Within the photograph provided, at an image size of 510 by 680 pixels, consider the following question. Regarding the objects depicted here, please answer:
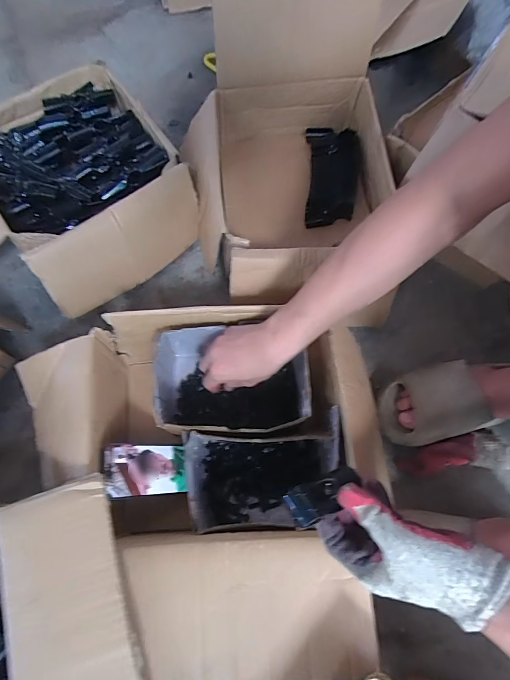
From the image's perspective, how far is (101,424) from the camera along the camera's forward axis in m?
0.44

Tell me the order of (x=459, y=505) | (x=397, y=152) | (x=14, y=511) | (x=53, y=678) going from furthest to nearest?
(x=397, y=152) → (x=459, y=505) → (x=14, y=511) → (x=53, y=678)

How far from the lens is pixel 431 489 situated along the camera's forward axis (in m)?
0.54

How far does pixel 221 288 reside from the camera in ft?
2.21

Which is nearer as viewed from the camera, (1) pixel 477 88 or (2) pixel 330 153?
(1) pixel 477 88

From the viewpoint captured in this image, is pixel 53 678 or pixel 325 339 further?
pixel 325 339

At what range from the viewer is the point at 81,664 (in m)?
0.29

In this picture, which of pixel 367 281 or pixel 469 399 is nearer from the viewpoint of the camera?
pixel 367 281

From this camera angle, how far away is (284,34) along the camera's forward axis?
0.67m

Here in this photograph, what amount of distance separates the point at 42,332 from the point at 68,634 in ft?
1.57

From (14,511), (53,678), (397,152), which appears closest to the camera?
(53,678)

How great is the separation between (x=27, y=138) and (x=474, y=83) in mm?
727

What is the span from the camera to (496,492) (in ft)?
1.77

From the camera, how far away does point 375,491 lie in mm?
349

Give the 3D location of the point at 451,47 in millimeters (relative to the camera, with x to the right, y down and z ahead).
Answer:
(407, -605, 876)

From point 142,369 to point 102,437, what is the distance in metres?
0.18

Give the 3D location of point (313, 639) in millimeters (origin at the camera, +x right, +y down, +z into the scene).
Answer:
(60, 309, 337)

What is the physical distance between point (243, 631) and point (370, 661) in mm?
130

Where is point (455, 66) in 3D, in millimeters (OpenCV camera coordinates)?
(429, -583, 899)

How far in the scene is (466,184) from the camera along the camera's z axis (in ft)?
1.16

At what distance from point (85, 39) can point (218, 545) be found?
4.219 ft

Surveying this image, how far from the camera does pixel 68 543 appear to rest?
1.100 ft

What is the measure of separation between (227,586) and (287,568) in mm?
66
